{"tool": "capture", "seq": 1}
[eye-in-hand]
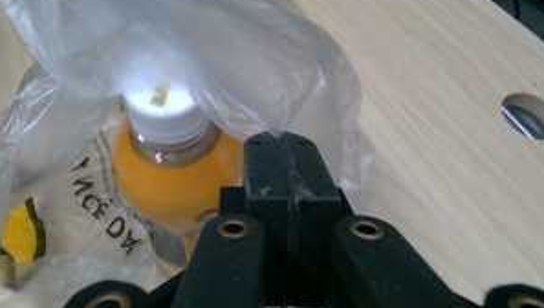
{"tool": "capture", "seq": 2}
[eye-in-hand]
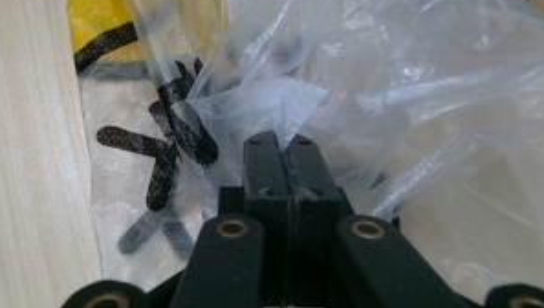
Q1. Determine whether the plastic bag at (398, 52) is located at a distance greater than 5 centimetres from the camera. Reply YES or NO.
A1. YES

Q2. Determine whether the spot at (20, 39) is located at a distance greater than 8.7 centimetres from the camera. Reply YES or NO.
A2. YES

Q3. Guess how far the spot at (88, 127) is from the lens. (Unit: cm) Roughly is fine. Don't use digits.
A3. thirteen centimetres

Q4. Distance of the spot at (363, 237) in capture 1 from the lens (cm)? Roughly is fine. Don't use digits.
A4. seven centimetres

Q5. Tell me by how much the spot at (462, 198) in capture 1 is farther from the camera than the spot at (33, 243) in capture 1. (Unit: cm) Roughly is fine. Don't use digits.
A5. six centimetres

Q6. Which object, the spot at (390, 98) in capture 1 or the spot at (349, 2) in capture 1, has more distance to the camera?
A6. the spot at (349, 2) in capture 1

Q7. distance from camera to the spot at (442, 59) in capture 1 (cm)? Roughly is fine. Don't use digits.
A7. thirty-nine centimetres

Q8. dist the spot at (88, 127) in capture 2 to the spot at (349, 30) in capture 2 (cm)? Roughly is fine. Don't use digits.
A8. nine centimetres

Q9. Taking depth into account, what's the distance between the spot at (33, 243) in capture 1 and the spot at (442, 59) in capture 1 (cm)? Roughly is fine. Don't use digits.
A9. thirty-eight centimetres

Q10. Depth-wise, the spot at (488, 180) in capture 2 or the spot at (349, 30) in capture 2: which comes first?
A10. the spot at (488, 180) in capture 2

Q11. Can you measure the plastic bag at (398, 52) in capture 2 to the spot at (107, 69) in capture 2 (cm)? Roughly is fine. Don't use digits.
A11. nine centimetres

